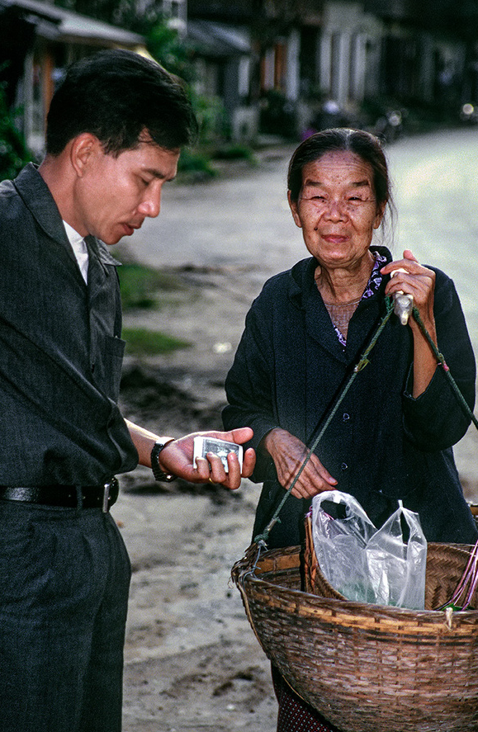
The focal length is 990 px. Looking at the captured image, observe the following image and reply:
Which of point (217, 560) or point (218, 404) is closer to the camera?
point (217, 560)

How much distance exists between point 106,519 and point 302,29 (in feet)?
124

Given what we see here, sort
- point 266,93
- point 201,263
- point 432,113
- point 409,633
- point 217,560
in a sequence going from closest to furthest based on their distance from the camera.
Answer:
point 409,633 → point 217,560 → point 201,263 → point 266,93 → point 432,113

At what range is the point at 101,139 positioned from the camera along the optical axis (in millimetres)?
1925

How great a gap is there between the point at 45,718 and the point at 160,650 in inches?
74.2

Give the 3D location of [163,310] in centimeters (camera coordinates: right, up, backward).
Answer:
(-73, 54, -968)

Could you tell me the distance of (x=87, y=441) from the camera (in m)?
1.95

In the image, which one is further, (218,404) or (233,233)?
(233,233)

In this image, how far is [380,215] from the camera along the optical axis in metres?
2.40

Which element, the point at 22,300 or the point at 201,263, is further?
the point at 201,263

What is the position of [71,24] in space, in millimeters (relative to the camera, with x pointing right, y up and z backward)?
(-3370, 6874, -19847)

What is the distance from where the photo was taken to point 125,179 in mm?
1945

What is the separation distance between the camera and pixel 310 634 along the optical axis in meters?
1.83

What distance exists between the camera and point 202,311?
9700mm

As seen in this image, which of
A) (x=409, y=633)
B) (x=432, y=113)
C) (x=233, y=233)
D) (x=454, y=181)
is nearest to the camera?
(x=409, y=633)

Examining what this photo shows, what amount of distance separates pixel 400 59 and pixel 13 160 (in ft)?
132

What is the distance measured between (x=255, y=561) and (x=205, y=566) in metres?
2.54

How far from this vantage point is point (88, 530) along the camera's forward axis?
2.02 metres

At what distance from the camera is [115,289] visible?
215 centimetres

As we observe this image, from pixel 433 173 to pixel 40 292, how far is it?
71.6 feet

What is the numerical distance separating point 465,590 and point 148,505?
10.6 feet

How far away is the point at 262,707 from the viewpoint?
3435 mm

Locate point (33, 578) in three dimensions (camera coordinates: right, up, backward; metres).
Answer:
(-0.40, -0.41, -1.92)
